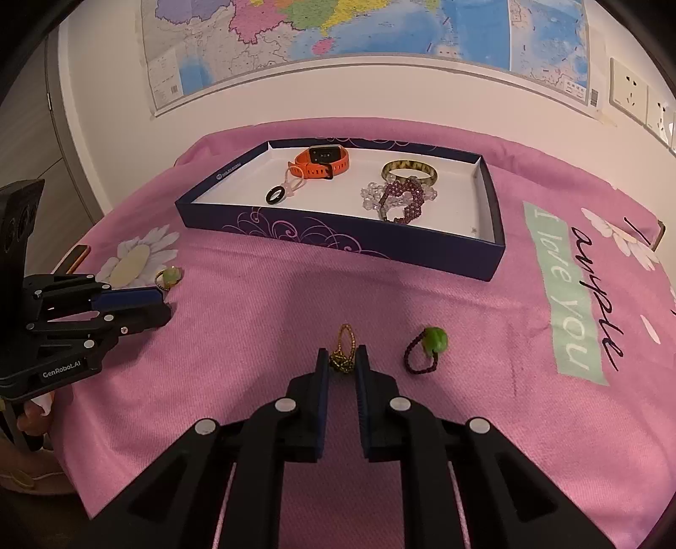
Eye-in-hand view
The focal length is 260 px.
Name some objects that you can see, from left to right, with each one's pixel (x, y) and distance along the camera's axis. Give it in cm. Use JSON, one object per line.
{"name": "orange smartwatch", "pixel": [326, 161], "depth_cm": 30.1}
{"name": "clear crystal bracelet", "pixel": [372, 195], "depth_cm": 23.8}
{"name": "patterned yellow bangle", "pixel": [386, 175], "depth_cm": 25.2}
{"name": "purple beaded bracelet", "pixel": [412, 184], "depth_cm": 22.4}
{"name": "green bead ring", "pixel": [434, 340], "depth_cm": 12.1}
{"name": "dark blue box tray", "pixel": [461, 232], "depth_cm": 19.3}

